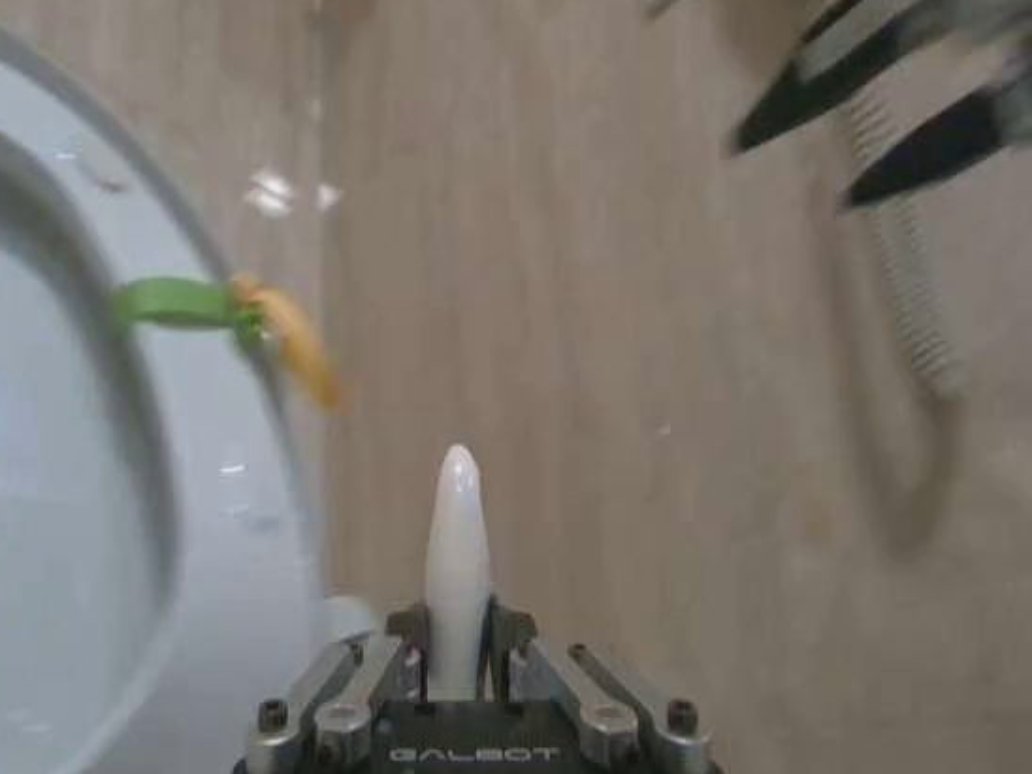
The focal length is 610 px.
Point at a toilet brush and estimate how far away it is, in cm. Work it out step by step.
Location: (454, 547)
Edges: (426, 572), (490, 572)
Size in pixels = 490 - 426 = 64 px
Real size ≈ 2.2 cm
Distance from the camera = focal length * real size / size in pixels = 610 * 2.2 / 64 = 21.0 cm
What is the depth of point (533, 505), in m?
0.638
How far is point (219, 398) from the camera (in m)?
0.394
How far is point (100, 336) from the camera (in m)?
0.396
